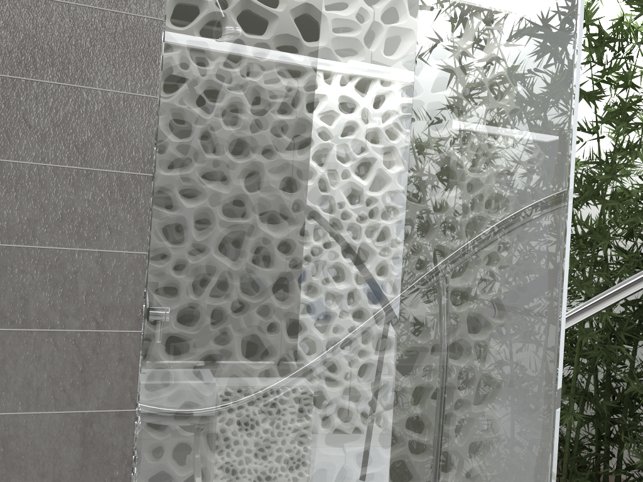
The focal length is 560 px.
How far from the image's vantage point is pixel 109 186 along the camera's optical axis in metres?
0.93

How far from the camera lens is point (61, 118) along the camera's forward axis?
2.96 ft

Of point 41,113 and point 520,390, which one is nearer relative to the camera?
point 41,113

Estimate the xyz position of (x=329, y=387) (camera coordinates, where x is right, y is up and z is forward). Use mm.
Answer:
(16, -278, 1054)

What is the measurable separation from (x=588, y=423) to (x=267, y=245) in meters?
3.55

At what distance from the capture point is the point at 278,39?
1018mm

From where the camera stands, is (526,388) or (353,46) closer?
(353,46)

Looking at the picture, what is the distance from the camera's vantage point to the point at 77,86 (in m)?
0.91

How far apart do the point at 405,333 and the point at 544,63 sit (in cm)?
66

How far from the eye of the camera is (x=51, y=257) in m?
0.90

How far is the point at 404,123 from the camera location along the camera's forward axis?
3.60ft

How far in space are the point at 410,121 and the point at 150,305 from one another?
23.7 inches

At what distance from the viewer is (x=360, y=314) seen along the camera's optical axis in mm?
1072

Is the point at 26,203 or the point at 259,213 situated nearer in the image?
the point at 26,203

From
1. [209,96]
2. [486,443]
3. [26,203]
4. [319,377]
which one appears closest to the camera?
[26,203]

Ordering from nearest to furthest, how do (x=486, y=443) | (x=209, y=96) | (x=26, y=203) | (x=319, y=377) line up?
(x=26, y=203) < (x=209, y=96) < (x=319, y=377) < (x=486, y=443)

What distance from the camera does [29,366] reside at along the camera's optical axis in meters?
0.89

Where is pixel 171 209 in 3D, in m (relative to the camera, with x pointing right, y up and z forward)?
(-0.26, 0.05, 0.96)

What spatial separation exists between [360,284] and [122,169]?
0.48 m

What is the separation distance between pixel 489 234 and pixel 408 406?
39cm

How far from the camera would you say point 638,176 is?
14.9ft

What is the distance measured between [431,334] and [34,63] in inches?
33.8

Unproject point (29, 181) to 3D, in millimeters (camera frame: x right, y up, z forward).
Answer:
(-467, 95, 891)
